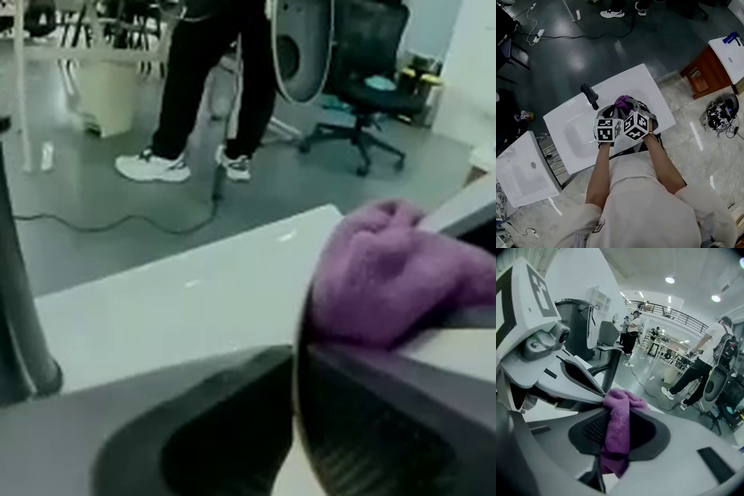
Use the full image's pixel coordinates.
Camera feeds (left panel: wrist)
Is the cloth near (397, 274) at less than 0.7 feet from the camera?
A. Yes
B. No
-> A
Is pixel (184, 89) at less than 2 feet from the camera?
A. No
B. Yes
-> A
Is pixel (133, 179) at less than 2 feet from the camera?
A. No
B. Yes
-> A
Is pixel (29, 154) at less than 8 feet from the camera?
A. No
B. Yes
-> B
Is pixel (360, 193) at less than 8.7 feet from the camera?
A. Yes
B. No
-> A
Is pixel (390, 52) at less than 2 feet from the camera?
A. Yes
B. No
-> B
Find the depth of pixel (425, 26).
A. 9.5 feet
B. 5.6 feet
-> A
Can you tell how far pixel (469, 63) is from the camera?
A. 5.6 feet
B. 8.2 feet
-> B
